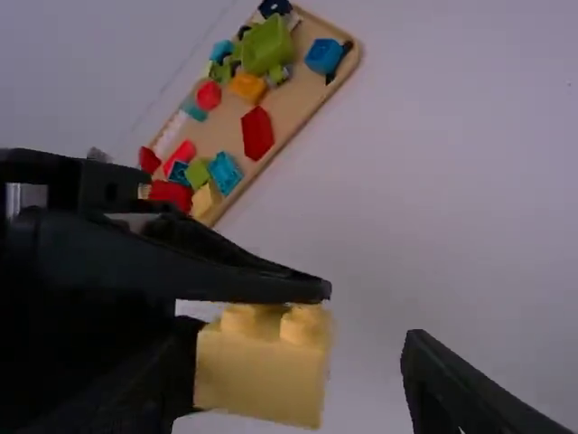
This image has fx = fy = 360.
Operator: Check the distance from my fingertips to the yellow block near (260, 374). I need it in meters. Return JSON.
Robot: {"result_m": 0.011}
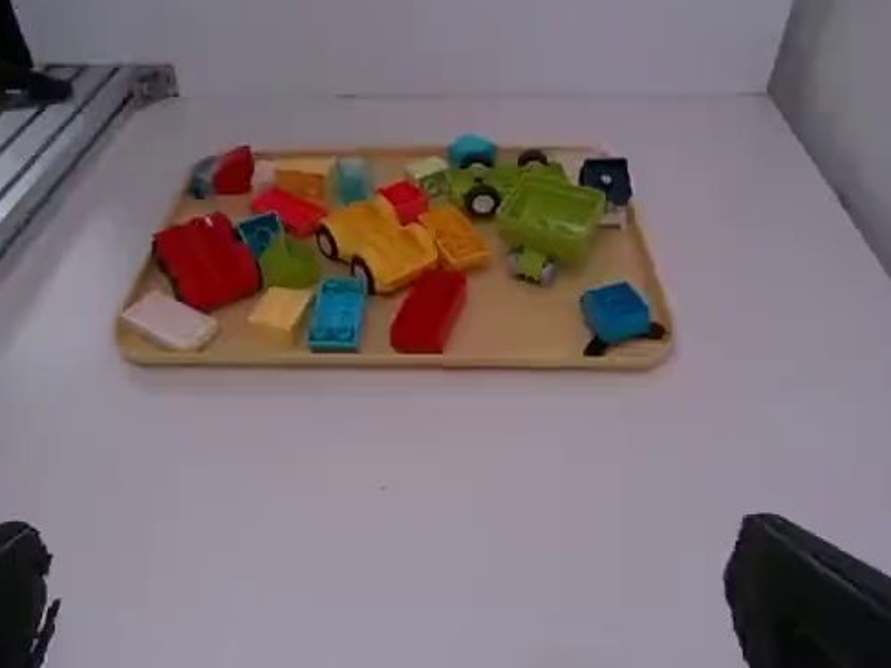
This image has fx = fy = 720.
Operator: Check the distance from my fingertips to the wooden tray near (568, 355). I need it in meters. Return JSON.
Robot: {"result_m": 0.388}
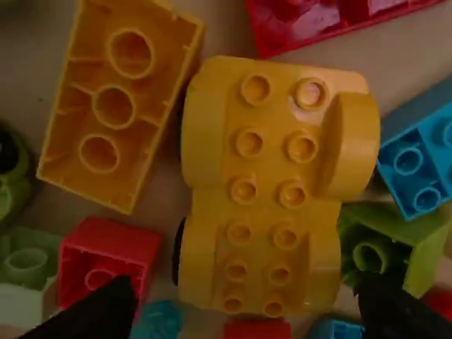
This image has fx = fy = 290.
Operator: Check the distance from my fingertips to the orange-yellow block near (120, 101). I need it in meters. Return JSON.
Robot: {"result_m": 0.072}
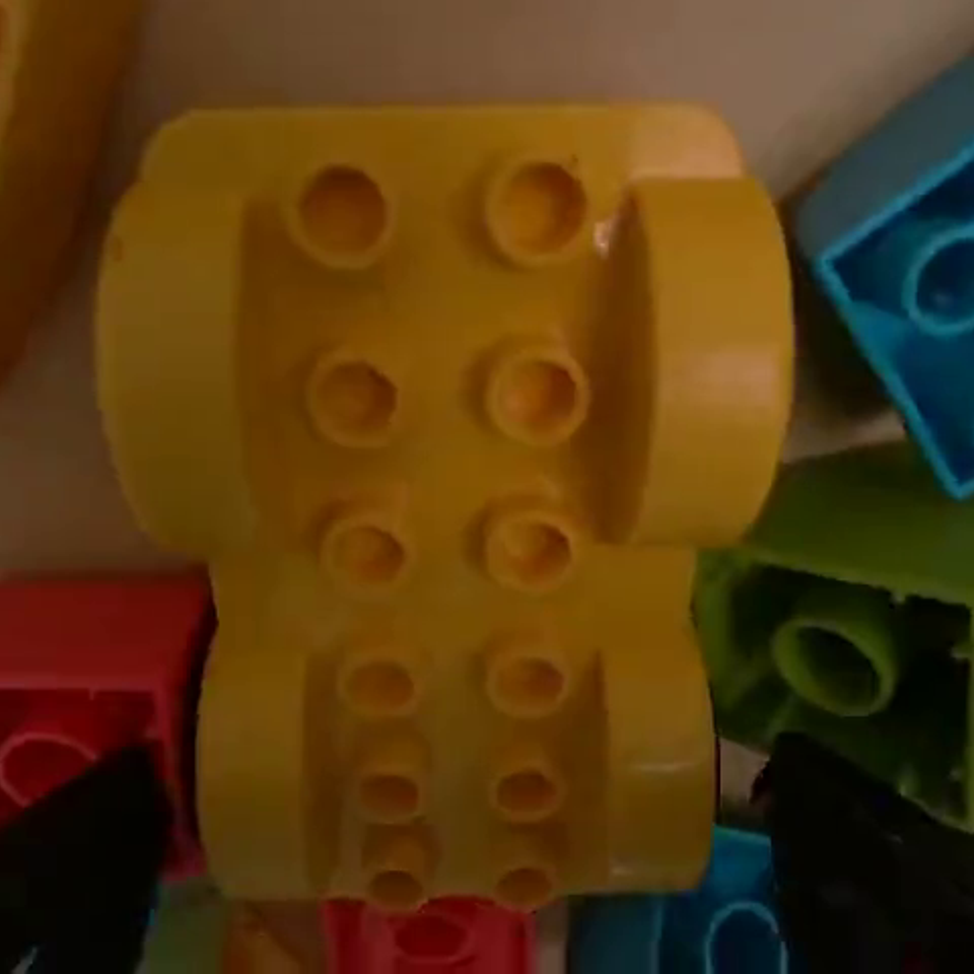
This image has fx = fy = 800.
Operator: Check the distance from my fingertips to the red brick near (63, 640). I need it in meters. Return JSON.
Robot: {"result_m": 0.049}
